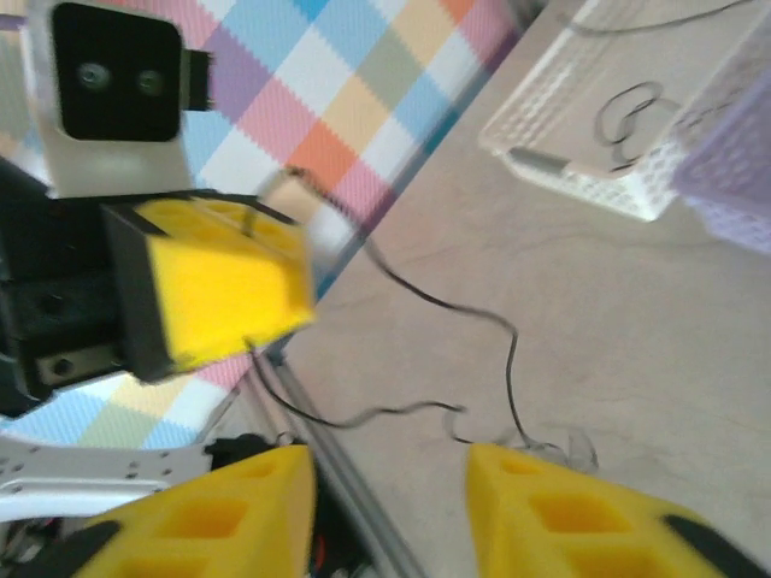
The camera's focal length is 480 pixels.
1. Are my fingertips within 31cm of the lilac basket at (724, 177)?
no
